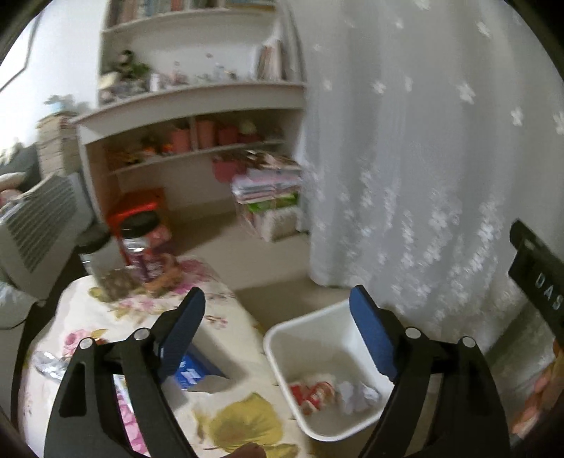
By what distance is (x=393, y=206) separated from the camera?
0.442 metres

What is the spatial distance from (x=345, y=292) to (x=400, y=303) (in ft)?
0.954

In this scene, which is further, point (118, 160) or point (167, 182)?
point (167, 182)

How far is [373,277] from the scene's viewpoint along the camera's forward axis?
0.558 metres

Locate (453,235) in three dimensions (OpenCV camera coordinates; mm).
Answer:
(338, 3, 315)

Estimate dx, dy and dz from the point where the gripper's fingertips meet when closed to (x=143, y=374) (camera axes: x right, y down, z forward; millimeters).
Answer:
(-42, 10, -83)

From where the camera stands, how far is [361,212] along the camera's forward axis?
0.587 m

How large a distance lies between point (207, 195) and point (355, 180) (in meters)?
0.969

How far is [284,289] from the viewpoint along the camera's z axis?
2.581 feet

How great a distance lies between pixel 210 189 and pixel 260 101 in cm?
65.4

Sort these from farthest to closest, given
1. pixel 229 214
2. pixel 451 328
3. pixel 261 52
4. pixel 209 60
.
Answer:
pixel 229 214 → pixel 209 60 → pixel 261 52 → pixel 451 328

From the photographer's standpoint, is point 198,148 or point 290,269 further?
point 198,148

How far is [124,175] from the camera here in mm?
982

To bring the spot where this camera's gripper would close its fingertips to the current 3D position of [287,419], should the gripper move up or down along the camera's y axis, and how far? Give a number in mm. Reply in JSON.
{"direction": "down", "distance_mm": 213}

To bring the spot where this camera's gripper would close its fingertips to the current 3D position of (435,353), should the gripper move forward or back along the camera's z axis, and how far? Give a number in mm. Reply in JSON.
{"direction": "back", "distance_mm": 76}

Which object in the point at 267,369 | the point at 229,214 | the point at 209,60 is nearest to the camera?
the point at 267,369

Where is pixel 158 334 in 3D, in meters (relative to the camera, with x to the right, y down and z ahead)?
(-0.048, 0.040, 0.070)

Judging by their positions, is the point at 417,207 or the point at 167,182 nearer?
the point at 417,207

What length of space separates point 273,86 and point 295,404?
3.235 feet

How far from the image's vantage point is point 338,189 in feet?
1.850

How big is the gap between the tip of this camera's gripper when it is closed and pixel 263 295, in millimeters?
669

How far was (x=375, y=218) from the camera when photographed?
56.5 cm

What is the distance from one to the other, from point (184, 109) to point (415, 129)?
2.462 feet

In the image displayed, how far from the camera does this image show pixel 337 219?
60.9 cm

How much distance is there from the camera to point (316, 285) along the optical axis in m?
0.784

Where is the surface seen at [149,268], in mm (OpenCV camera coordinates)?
(-255, 70, 377)

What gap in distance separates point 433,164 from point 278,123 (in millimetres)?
985
